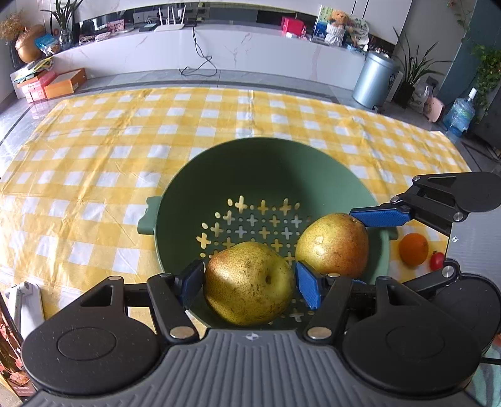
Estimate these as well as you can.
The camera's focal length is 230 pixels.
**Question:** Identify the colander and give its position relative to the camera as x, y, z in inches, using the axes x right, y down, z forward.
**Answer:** [0.5, -0.9, 10.8]

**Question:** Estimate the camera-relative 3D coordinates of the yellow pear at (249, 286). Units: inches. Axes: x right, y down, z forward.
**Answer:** [0.0, 1.7, 5.1]

